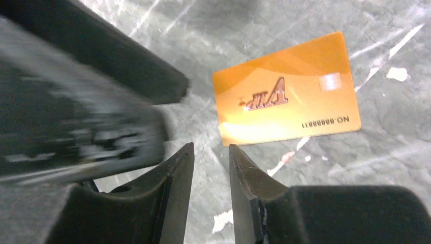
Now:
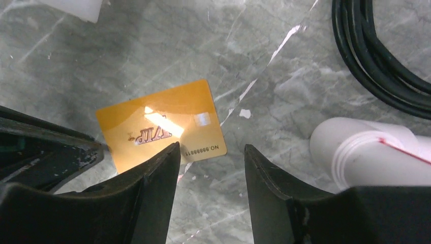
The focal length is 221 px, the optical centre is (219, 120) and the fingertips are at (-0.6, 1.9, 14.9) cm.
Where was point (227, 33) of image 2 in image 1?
out of view
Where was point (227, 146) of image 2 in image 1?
[363, 119]
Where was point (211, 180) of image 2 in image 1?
[331, 165]
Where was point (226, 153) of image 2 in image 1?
[359, 129]
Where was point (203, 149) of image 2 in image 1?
[326, 120]
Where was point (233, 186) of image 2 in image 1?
[364, 178]
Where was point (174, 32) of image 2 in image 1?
out of view
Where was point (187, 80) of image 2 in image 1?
[316, 34]
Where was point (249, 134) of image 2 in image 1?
[401, 104]
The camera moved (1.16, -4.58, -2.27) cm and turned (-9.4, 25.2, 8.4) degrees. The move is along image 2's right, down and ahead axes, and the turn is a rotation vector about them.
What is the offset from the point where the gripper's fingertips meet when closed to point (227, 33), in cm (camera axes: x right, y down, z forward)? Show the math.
Same point in image 1: out of view, so can't triangulate
Estimated depth ≈ 13.8 cm
Right of the camera = (x - centre x) * depth / focal length = (227 - 219) * 13.8 / 221 = 0.5 cm
Down from the camera = (y - centre y) * depth / focal length = (33 - 120) * 13.8 / 221 = -5.4 cm
Offset = (right, down, depth) - fingertips = (0.5, -5.4, 13.8) - (-0.6, 1.9, 14.9) = (1.1, -7.3, -1.1) cm
Between the fingers? no
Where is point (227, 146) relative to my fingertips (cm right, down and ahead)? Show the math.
Same point in image 1: (363, 119)
Lens distortion: small
Without the rotation = (363, 119) rotated by (9.4, -25.2, -8.4) degrees = (247, 73)
Shift in y = 73 - 146 = -73 px
Pixels from centre = 73 - 120 = -47 px
Depth = (focal length * move down - pixels from centre * move ahead) / shift = (221 * (-4.58) - (-47) * (-2.27)) / (-73) = (-1012.18 - 106.69) / (-73) = -1118.87 / (-73) = 15.3 cm
Right of the camera = (x - centre x) * depth / focal length = (227 - 219) * 15.3 / 221 = 0.6 cm
Down from the camera = (y - centre y) * depth / focal length = (146 - 120) * 15.3 / 221 = 1.8 cm
Offset = (right, down, depth) - fingertips = (0.6, 1.8, 15.3) - (-0.6, 1.9, 14.9) = (1.2, -0.1, 0.4) cm
Between the fingers? yes
